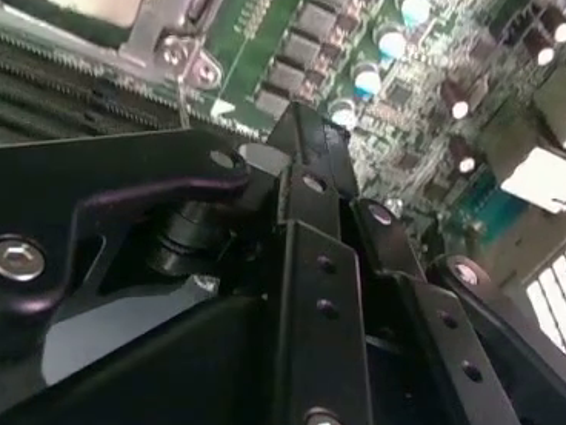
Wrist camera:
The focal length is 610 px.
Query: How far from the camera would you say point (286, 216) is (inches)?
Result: 4.2 inches
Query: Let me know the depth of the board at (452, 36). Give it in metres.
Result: 0.185 metres
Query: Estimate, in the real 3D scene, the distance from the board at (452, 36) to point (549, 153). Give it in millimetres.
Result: 45 millimetres
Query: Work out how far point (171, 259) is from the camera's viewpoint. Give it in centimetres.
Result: 11.2 centimetres
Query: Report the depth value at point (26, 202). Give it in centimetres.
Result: 8.0 centimetres
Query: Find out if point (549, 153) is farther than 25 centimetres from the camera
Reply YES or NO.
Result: NO
